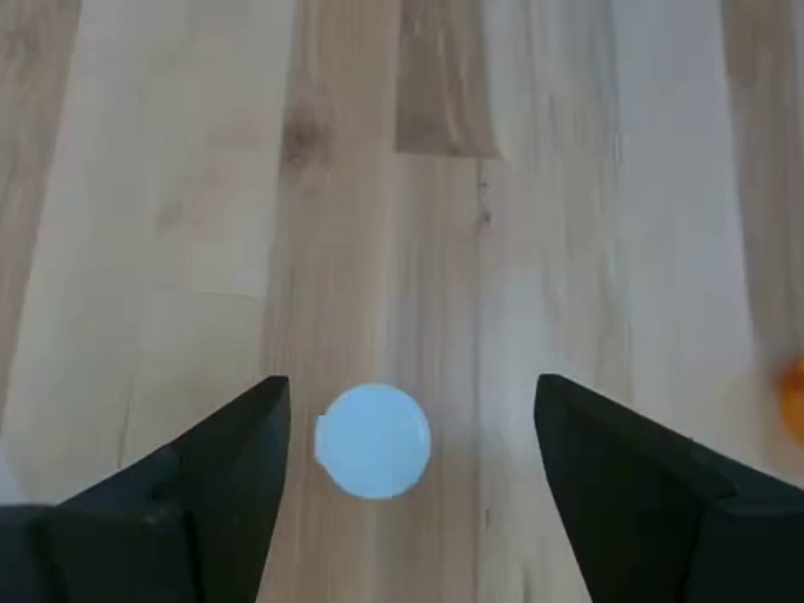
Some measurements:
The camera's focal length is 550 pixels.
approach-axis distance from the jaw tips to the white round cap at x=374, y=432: 12 millimeters.
